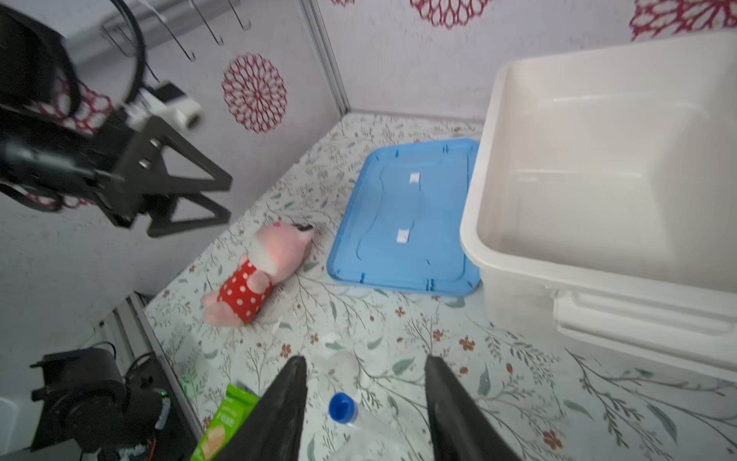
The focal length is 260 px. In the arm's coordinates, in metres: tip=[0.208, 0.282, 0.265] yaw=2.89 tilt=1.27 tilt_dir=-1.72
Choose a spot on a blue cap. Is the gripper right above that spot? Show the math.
Blue cap: at (341, 408)
Spot straight below the gripper: (445, 453)
Error right in the image ~ -0.047 m
Error up in the image ~ 0.009 m
Image right, in the arm's axes = (cos(yaw), sin(yaw)) = (cos(2.89), sin(2.89)) = (-0.969, 0.249)
Image up, in the arm's axes = (-sin(yaw), cos(yaw)) = (-0.249, -0.969)
Move = error right * image right + error up * image up = -0.047 * (-0.969, 0.249) + 0.009 * (-0.249, -0.969) = (0.043, -0.020) m
Goal = tip + move = (0.208, 0.282) + (0.043, -0.020) = (0.251, 0.262) m
Distance to move = sqrt(0.043**2 + (-0.020)**2) = 0.047 m
Lined up (within 0.02 m)? 0.047 >= 0.02, so no
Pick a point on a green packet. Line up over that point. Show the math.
Green packet: at (239, 402)
Spot straight below the gripper: (445, 453)
Error right in the image ~ -0.254 m
Error up in the image ~ 0.057 m
Image right, in the arm's axes = (cos(yaw), sin(yaw)) = (cos(2.89), sin(2.89)) = (-0.969, 0.249)
Image up, in the arm's axes = (-sin(yaw), cos(yaw)) = (-0.249, -0.969)
Move = error right * image right + error up * image up = -0.254 * (-0.969, 0.249) + 0.057 * (-0.249, -0.969) = (0.232, -0.118) m
Goal = tip + move = (0.208, 0.282) + (0.232, -0.118) = (0.440, 0.164) m
Distance to move = sqrt(0.232**2 + (-0.118)**2) = 0.260 m
Lined up already (within 0.02 m)? 0.260 >= 0.02, so no
